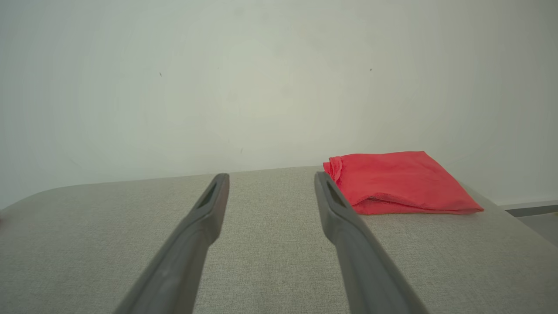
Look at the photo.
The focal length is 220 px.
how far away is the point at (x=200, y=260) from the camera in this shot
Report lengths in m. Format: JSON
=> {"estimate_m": 0.073}
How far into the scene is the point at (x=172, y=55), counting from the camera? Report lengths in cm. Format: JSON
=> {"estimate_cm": 56.3}
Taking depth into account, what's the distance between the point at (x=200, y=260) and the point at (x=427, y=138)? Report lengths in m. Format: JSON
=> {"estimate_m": 0.746}
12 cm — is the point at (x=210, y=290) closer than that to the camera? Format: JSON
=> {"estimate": false}
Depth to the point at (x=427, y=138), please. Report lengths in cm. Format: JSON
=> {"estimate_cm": 63.7}
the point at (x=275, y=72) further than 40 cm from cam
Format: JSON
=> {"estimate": true}
